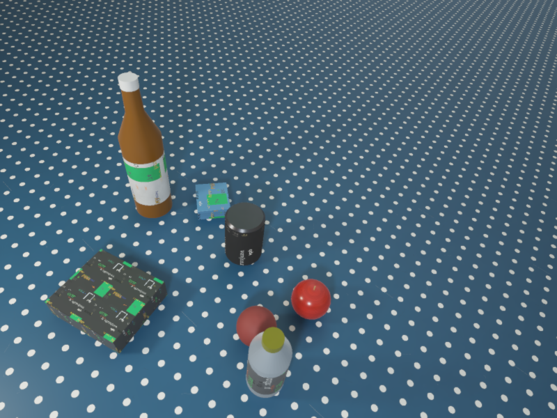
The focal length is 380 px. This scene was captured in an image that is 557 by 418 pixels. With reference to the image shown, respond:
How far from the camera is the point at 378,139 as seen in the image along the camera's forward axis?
107.4 cm

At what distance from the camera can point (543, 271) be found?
0.806m

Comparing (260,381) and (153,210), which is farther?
(153,210)

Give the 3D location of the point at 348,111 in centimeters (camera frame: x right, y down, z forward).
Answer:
(21.6, -30.2, 116.1)

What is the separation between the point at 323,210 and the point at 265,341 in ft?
1.407

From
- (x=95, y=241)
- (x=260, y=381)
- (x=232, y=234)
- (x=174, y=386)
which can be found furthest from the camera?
(x=95, y=241)

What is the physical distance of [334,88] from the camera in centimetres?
124.5

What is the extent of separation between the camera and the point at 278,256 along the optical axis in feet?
2.509

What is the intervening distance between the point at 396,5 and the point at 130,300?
1882mm

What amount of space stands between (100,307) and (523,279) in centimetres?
82.0

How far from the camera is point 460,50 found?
1.562 metres

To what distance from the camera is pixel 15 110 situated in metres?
1.000

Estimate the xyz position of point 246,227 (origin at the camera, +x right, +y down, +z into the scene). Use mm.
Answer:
(-57, 33, 665)

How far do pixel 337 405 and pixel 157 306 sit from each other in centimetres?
34.2

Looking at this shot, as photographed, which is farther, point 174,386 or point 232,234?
point 232,234

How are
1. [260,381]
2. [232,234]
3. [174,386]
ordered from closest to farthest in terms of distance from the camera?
[260,381] → [174,386] → [232,234]

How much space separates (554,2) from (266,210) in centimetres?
240.2

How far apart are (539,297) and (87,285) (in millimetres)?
859

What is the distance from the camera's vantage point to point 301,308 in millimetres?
641

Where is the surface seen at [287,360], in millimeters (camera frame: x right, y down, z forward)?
(13, 207, 515)

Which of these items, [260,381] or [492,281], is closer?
[260,381]

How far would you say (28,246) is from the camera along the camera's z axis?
2.365 ft

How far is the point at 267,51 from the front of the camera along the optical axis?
138.2 centimetres
